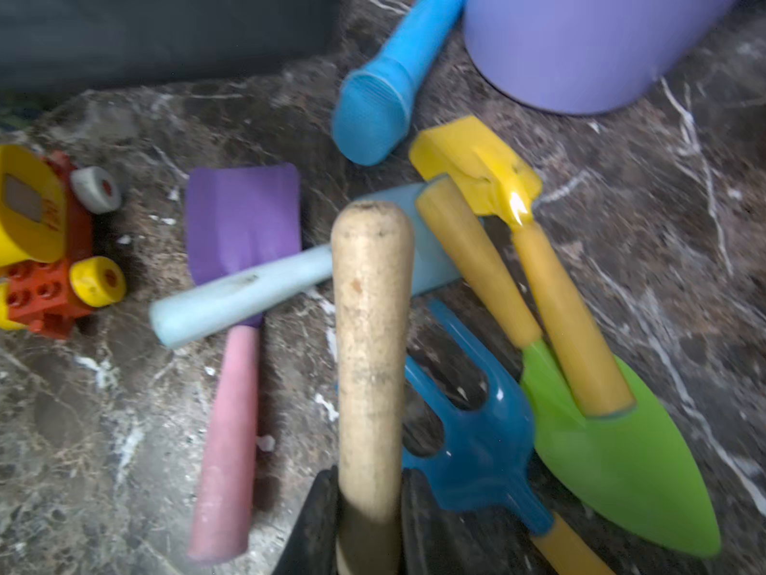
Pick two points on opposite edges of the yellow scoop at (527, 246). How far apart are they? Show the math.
True size ≈ 19.2 cm
Opposite edges: (444, 124), (635, 404)
Size in pixels = √((635 - 444)² + (404 - 124)²) = 339 px
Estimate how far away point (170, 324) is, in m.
0.160
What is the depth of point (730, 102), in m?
0.251
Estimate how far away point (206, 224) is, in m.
0.206
